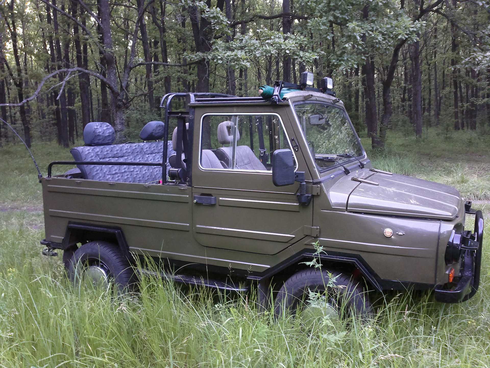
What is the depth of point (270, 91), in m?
3.49
